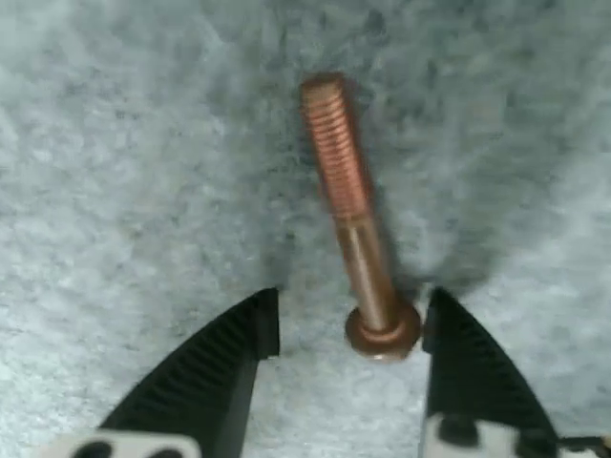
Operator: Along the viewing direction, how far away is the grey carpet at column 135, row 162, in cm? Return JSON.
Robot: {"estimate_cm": 10.3}
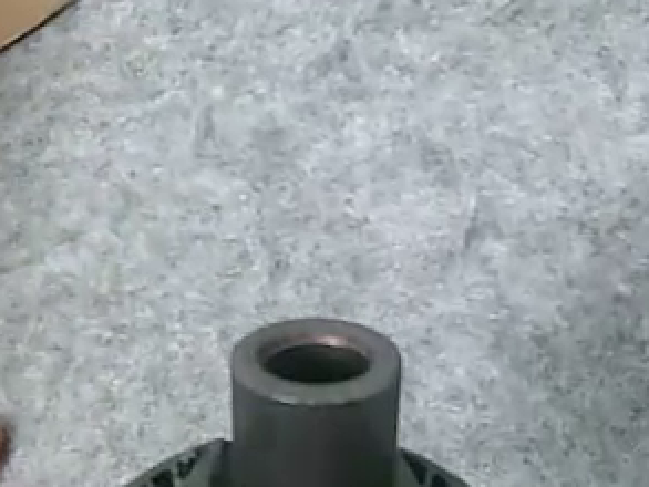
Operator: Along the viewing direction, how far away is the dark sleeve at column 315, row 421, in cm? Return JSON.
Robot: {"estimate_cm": 10.9}
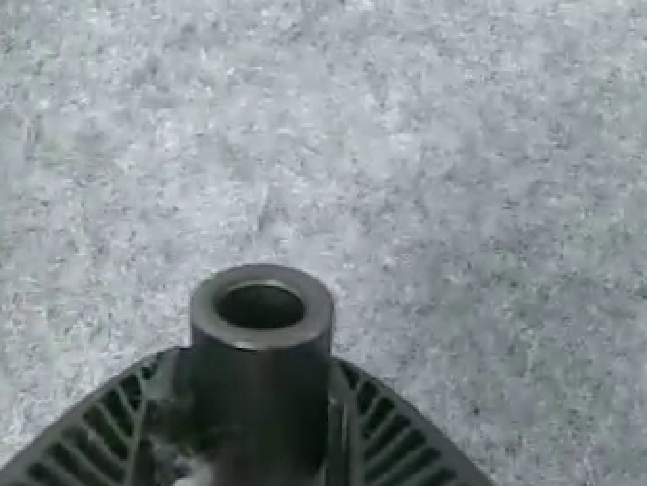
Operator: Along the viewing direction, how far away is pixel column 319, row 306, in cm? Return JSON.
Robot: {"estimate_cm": 11.1}
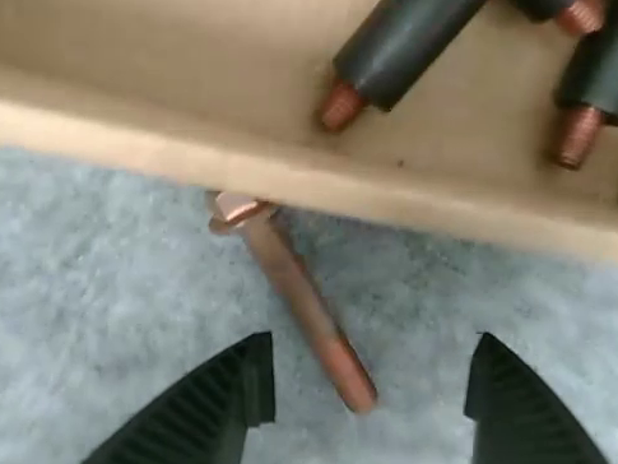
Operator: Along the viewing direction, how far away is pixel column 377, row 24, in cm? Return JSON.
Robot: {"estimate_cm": 12.6}
